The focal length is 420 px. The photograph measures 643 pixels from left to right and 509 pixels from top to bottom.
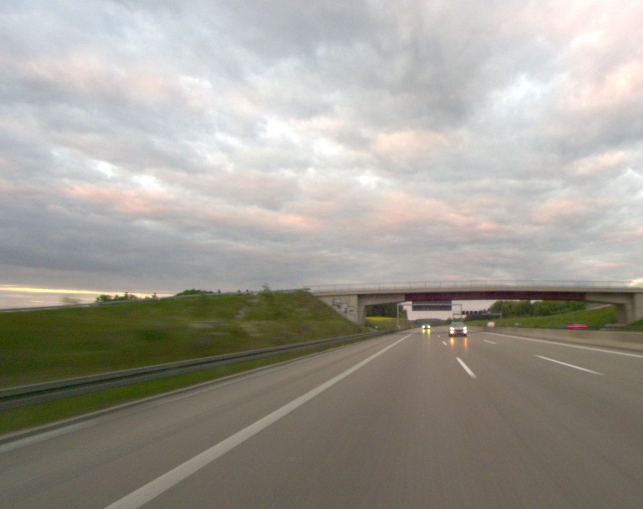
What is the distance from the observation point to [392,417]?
7.08m

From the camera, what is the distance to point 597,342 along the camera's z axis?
20.8 m

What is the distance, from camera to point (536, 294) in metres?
61.8

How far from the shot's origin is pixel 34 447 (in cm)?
700

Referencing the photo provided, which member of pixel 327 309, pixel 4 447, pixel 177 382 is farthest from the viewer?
pixel 327 309

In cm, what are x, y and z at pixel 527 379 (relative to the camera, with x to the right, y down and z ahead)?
(562, 334, 1037)

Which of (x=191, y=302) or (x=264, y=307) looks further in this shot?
(x=191, y=302)

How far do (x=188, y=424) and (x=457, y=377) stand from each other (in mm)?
7285

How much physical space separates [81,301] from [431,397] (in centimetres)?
9361

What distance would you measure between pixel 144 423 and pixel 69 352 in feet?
19.2

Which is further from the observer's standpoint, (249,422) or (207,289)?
(207,289)

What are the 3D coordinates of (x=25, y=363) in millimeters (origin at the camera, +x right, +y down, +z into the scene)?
(-6642, 2640, 11436)

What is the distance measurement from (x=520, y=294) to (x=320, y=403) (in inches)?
2451

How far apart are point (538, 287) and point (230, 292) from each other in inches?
1915

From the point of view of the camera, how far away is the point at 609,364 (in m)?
12.7

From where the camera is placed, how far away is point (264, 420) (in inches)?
298

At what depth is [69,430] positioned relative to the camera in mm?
7783

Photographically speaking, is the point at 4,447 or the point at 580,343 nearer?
the point at 4,447

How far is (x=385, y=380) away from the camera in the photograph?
11.7 meters

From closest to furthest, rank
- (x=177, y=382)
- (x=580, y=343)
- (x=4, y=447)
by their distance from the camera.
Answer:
1. (x=4, y=447)
2. (x=177, y=382)
3. (x=580, y=343)

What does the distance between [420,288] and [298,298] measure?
18.3 metres

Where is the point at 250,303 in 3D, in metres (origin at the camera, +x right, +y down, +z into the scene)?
(-10.03, 7.62, 67.47)

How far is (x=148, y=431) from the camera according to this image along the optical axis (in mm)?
7449
